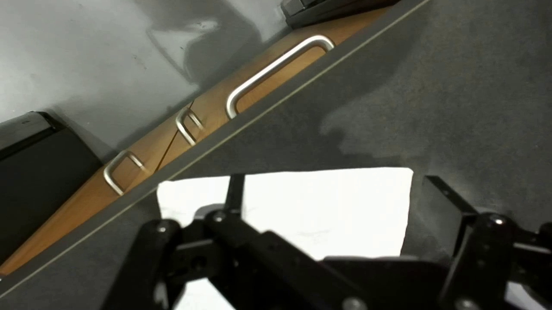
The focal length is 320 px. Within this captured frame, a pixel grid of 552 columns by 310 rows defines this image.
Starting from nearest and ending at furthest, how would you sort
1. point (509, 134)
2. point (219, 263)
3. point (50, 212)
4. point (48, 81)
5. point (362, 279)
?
point (362, 279), point (219, 263), point (509, 134), point (50, 212), point (48, 81)

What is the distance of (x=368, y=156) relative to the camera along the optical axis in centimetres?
18.3

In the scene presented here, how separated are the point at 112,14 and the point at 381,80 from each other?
36.95 inches

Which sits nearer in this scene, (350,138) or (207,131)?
(350,138)

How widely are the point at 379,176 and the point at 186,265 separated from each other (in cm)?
11.9

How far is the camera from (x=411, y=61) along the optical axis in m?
0.17

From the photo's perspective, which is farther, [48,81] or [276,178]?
[48,81]

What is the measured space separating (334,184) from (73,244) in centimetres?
14.9

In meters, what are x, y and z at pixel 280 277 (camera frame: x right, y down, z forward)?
(0.001, 0.031, 0.080)

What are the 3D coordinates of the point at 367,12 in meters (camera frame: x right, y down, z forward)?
(0.127, -0.200, 0.441)

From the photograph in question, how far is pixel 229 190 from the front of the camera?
0.455ft

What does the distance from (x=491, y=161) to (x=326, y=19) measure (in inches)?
20.24

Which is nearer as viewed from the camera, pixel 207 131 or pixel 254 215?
pixel 254 215

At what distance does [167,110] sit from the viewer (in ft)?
3.24

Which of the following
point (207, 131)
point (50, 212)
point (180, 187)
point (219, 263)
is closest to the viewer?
point (219, 263)

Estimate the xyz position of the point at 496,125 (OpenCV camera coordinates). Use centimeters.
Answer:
(13.2, -1.8, 19.0)

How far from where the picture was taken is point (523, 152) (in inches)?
7.87

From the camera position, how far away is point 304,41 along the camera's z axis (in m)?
0.25

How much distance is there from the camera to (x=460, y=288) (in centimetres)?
7.4

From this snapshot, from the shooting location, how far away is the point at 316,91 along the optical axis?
167 millimetres

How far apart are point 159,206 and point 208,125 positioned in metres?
0.26

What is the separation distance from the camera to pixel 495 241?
96 millimetres

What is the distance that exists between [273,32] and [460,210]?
93.0 cm
